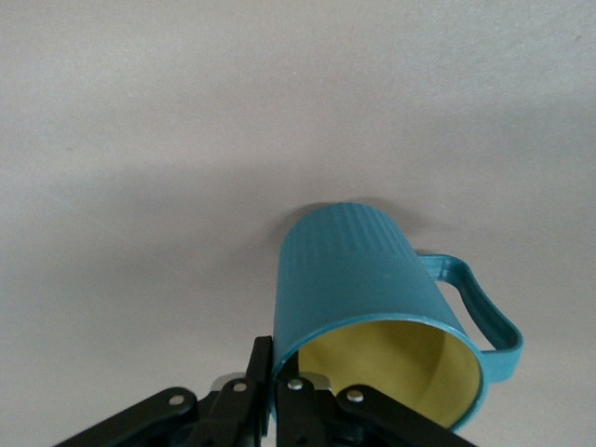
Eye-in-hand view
estimated 3D distance, pixel column 53, row 239 to the teal cup at column 358, row 280 (meters):
0.231
camera-to-teal cup at column 358, row 280 distance (meters):
0.132
3D dist pixel column 143, row 250 to pixel column 204, row 275 (meters):
0.046
point-to-point distance pixel column 115, row 176–pixel column 561, row 65 (meters):
0.268
real distance pixel column 107, row 320 to pixel column 59, row 129 (meters):
0.140
farther target (pixel column 53, row 239, pixel column 561, row 65):
pixel column 53, row 239
pixel column 115, row 176 depth (meters):
0.234
camera depth of pixel column 59, row 129 (meters):
0.229
